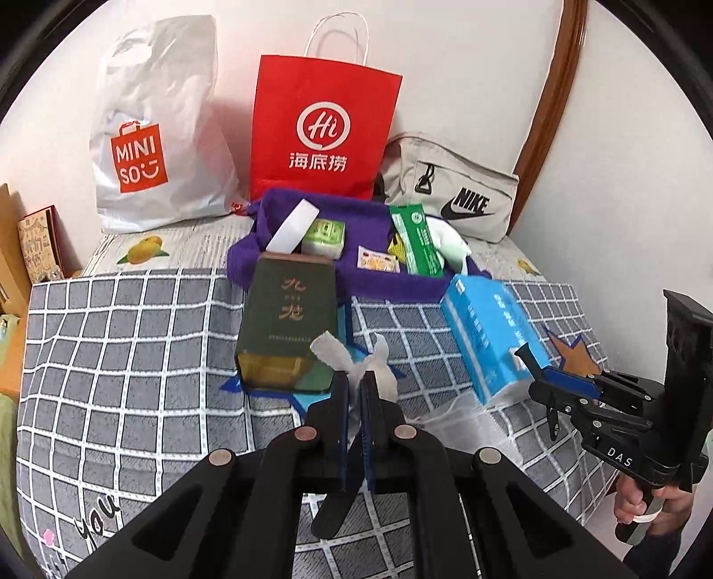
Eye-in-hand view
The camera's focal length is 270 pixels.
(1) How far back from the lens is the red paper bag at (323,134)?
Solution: 37.4 cm from the camera.
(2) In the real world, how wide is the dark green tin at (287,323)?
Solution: About 7.6 cm.
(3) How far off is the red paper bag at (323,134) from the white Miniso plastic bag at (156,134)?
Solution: My estimate is 25.8 cm.
